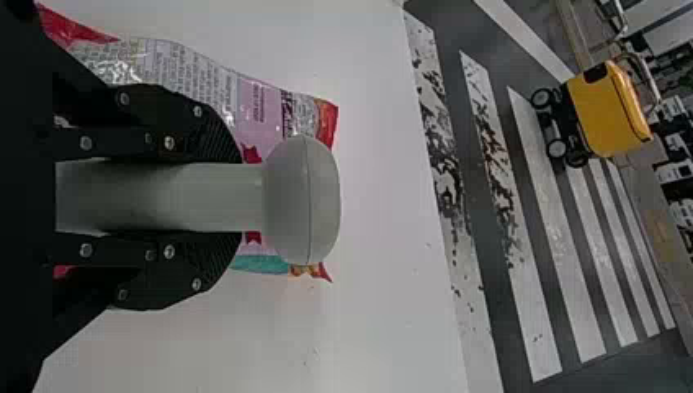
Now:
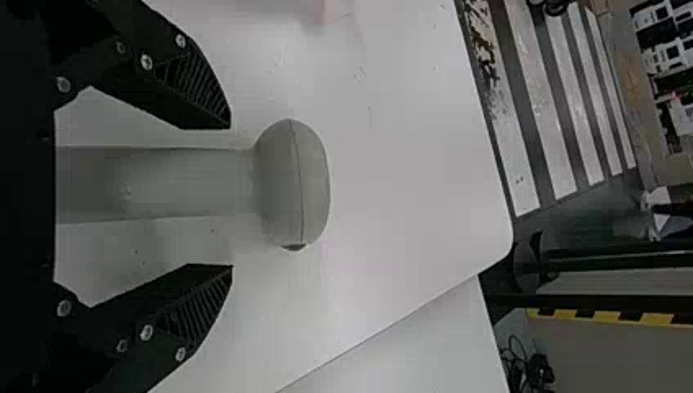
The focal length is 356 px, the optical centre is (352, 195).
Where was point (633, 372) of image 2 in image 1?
out of view
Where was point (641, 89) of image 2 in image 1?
[672, 241]
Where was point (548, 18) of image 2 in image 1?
[569, 169]
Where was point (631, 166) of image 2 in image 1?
[670, 327]
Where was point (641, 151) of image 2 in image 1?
[679, 311]
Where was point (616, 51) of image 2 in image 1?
[641, 202]
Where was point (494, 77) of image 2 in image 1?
[512, 224]
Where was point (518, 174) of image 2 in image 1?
[537, 330]
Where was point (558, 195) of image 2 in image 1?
[583, 358]
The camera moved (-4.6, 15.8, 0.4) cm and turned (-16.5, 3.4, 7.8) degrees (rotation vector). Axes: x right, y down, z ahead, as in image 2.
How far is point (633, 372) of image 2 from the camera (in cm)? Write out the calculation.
Same point in image 1: out of view, so can't triangulate
Depth by eye ≈ 167.2 cm
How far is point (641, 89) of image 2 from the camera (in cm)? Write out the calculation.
Same point in image 1: (672, 241)
Lens distortion: small
Without the rotation = (672, 241) rotated by (16.5, -3.4, -7.8) degrees = (638, 97)
Shift in y = 97 - 89 = 8 px, too small to triangulate
Depth by eye ≈ 581.9 cm
